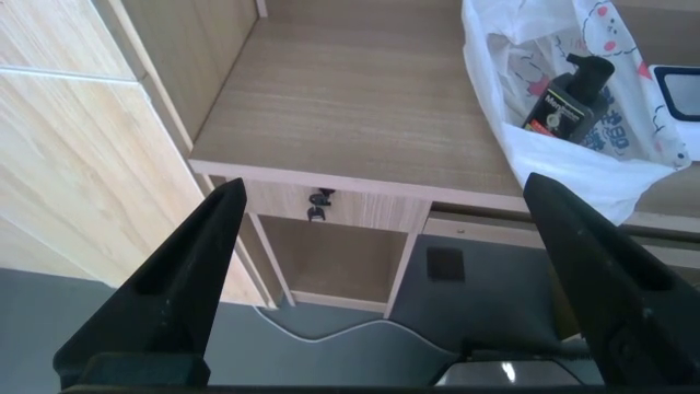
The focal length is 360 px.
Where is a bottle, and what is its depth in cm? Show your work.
Position in the image: (570, 109)
Edge pixels: (549, 83), (600, 117)
Size in the image = √((600 - 549)² + (117 - 83)²) = 61 px
Physical size ≈ 6.3 cm
Depth = focal length × physical size / size in the image = 360 × 6.3 / 61 = 37.2 cm
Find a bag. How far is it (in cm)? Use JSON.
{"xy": [523, 33], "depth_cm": 53.9}
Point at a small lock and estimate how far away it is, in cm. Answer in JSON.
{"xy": [314, 213], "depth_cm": 50.3}
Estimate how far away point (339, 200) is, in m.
0.50
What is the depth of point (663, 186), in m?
0.44
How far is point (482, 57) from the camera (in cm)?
39.6
